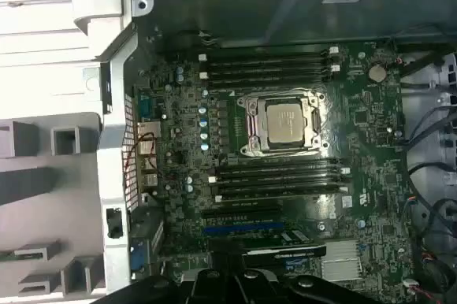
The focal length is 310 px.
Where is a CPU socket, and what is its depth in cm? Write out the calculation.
Location: (284, 120)
Opposite edges: (247, 125), (324, 120)
Size in pixels = √((324 − 247)² + (125 − 120)²) = 77 px
Physical size ≈ 9.0 cm
Distance = focal length × physical size / size in pixels = 310 × 9.0 / 77 = 36.2 cm
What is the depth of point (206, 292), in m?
0.096
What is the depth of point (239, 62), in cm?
36.0
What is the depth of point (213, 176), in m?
0.338
